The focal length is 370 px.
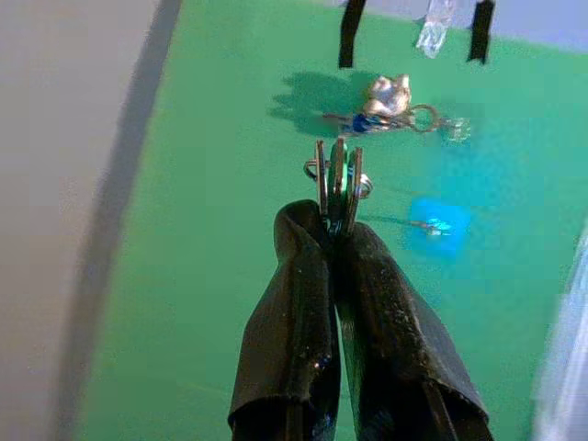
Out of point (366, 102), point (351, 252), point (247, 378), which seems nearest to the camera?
point (247, 378)

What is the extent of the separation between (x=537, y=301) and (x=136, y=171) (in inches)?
17.87

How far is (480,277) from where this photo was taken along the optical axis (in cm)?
37.6

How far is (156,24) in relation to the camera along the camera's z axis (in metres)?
0.416

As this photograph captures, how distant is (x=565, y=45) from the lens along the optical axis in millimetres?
372

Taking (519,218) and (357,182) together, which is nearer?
(357,182)

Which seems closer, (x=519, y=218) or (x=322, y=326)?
(x=322, y=326)

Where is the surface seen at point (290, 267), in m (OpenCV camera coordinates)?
(0.000, 0.011, 0.074)

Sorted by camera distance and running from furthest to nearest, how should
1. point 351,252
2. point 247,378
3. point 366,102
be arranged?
point 366,102, point 351,252, point 247,378

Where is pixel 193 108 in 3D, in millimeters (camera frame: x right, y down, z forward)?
(-110, -117, 404)

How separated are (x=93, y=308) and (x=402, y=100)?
40.7cm

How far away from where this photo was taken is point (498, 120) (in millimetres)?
375

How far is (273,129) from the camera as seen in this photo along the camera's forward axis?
1.297 feet

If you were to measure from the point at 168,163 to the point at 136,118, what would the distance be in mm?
67

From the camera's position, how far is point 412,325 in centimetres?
6.2

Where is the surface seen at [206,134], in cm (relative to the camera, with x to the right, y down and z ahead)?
(-9.5, -8.8, 40.2)

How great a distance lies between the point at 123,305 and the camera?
408 mm

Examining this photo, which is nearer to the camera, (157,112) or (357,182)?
(357,182)

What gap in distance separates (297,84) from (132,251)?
259mm

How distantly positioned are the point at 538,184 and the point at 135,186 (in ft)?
1.422

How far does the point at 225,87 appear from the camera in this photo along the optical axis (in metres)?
0.401

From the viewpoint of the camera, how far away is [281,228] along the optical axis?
0.303ft
